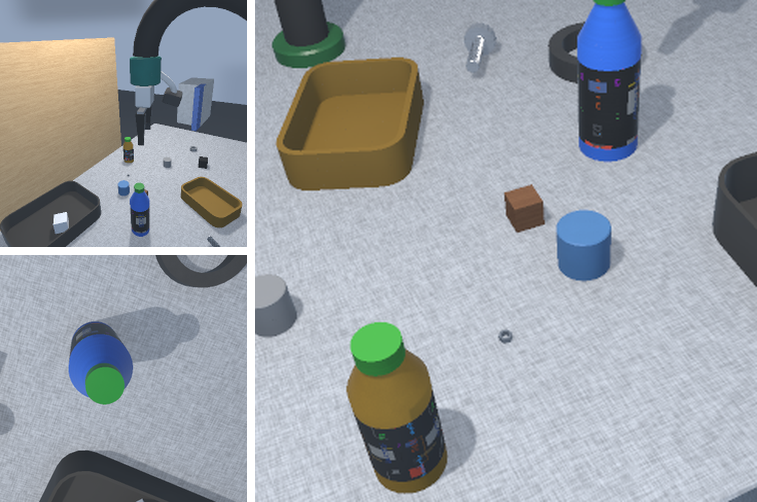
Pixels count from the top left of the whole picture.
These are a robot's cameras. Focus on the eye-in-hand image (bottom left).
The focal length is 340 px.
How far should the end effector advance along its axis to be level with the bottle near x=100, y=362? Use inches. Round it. 7 inches along the approach axis.
